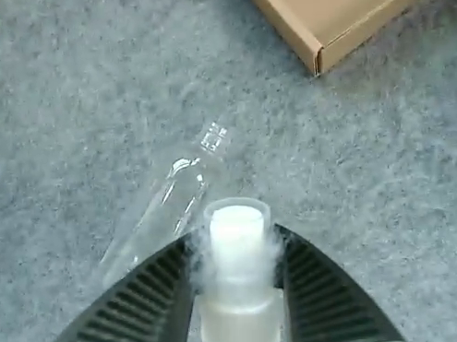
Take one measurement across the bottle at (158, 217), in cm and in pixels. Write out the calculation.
Physical size ≈ 12.7 cm
Endpoints: (108, 286), (224, 128)
Size in pixels = √((224 - 108)² + (286 - 128)²) = 196 px
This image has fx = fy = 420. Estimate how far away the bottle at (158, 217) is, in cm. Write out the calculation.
Distance from the camera = focal length · physical size / size in pixels = 420 · 12.7 / 196 = 27.2 cm
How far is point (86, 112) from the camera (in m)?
0.28
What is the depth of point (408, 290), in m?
0.23
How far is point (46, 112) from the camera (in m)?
0.28
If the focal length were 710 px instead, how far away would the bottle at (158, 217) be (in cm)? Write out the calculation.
Distance from the camera = focal length · physical size / size in pixels = 710 · 12.7 / 196 = 46.0 cm
